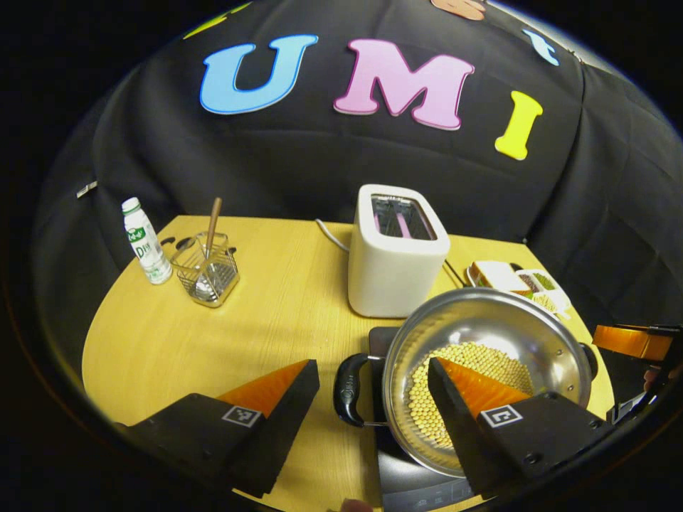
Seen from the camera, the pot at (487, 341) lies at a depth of 24.3 cm.
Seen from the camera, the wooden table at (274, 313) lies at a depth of 36.6 cm.
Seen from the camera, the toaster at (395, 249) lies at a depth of 27.3 cm.
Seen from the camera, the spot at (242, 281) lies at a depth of 42.0 cm.
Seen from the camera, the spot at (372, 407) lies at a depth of 23.0 cm.
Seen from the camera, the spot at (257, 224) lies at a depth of 60.5 cm.
